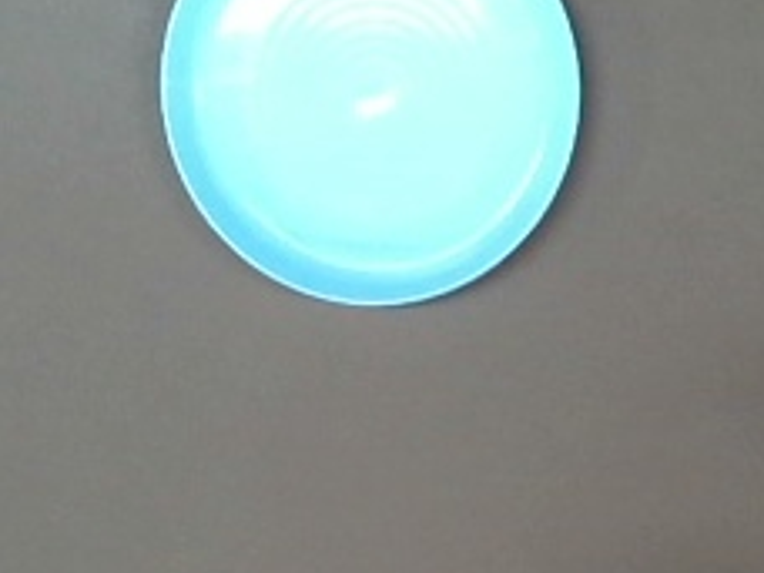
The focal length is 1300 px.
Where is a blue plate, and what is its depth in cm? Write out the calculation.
Location: (370, 41)
Edges: (162, 87), (578, 87)
Apparent span = 578 - 162 = 416 px
Physical span ≈ 18.4 cm
Depth = focal length · physical span / apparent span = 1300 · 18.4 / 416 = 57.5 cm
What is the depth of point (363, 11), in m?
0.571
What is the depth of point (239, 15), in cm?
57.2
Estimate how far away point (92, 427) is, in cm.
62.8
